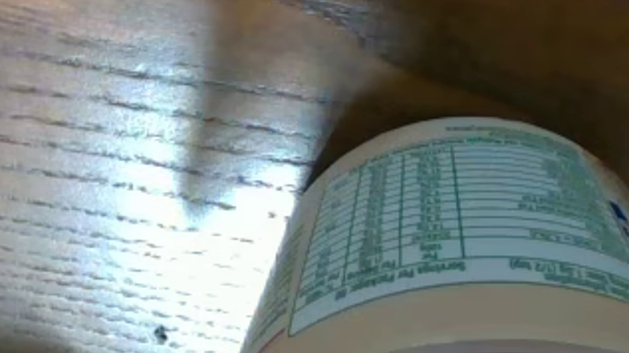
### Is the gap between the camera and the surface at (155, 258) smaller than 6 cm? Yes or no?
no

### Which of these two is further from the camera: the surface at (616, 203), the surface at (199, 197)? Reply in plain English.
The farther one is the surface at (199, 197).

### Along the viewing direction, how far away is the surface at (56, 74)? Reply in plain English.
11.4 cm.

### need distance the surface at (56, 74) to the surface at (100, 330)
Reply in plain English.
Roughly 5.6 cm in a straight line.

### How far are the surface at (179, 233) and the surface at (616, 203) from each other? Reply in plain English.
~7.8 cm

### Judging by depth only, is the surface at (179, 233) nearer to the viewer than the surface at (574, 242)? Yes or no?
no

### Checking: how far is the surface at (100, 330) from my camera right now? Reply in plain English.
Roughly 13.9 cm from the viewpoint.

